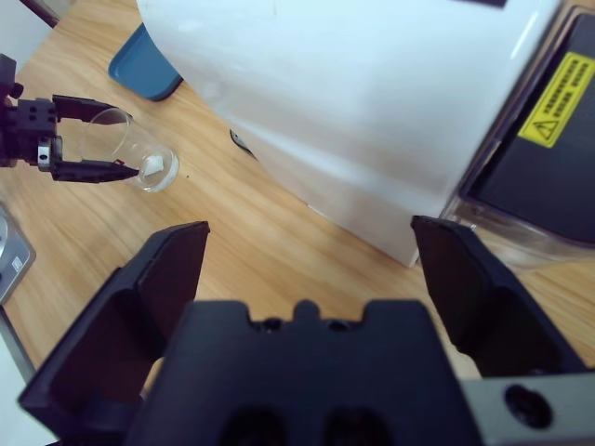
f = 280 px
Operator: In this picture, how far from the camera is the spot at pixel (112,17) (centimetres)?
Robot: about 51.5cm
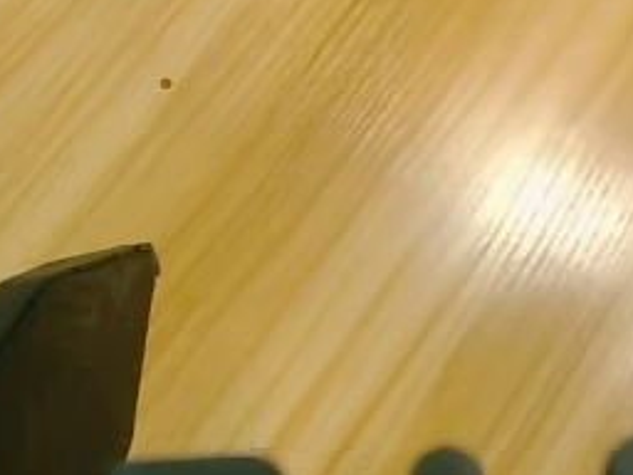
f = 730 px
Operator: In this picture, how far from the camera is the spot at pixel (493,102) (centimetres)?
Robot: about 26.6cm
